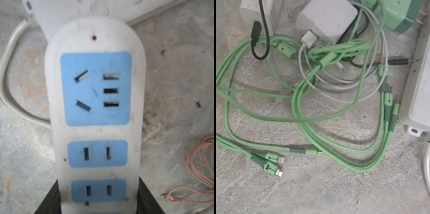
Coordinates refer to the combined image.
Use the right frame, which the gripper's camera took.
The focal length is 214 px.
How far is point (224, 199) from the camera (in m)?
0.244
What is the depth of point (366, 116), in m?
0.256
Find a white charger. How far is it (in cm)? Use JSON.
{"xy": [327, 14], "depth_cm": 23.5}
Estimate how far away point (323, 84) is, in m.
0.262
